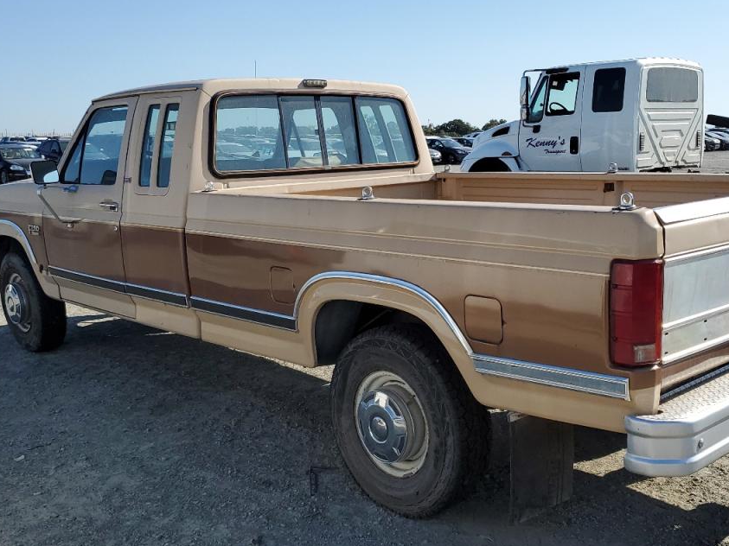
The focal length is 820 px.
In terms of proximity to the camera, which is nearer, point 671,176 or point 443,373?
point 443,373

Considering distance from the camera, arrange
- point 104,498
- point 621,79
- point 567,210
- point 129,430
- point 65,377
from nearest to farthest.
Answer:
point 567,210 → point 104,498 → point 129,430 → point 65,377 → point 621,79

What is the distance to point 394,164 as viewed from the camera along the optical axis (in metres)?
6.03

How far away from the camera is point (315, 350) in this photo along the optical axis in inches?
166

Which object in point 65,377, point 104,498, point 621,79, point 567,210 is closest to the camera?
point 567,210

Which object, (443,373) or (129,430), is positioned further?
(129,430)

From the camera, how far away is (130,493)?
4245 millimetres

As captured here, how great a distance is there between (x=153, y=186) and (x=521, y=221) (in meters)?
2.78

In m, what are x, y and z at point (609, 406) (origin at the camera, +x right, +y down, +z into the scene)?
(0.90, 0.49, 2.99)

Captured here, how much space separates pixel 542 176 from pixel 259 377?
2.51 meters

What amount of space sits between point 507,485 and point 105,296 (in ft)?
10.4

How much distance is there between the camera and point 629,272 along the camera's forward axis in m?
2.84

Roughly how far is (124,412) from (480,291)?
3.11 m

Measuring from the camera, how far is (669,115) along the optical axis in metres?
13.6

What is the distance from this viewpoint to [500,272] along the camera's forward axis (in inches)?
127

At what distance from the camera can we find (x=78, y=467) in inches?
181

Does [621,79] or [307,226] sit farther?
[621,79]

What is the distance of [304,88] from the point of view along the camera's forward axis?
5.43 m

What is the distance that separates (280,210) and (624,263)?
1.95 metres

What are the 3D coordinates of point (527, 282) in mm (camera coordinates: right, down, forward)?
(623, 35, 3143)

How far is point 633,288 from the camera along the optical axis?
2837mm

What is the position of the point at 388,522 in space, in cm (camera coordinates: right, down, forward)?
(12, 119, 386)

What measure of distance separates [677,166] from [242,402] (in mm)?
10918
